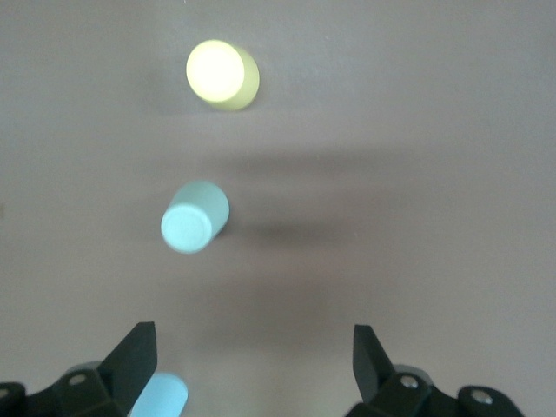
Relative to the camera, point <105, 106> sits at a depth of 0.409 m.
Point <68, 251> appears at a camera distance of 0.466 m.
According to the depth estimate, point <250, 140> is 0.419 m from the camera.
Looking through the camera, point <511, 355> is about 0.506 m away.
